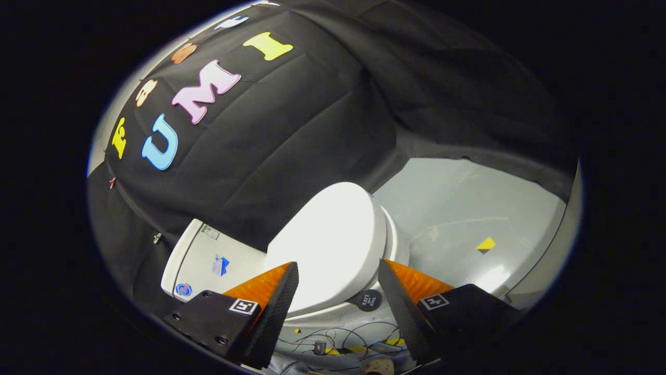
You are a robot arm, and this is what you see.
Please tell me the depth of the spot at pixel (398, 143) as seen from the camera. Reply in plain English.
Relative to the camera, the spot at pixel (398, 143) sits at a depth of 100.1 centimetres.
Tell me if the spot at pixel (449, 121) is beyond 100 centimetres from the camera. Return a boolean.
False
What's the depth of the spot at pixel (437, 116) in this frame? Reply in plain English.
The z-distance from the camera to the spot at pixel (437, 116) is 63.5 centimetres.
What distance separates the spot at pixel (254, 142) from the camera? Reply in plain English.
From where the picture was taken, the spot at pixel (254, 142) is about 72.4 centimetres away.
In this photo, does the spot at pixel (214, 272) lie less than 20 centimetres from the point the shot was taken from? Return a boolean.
False
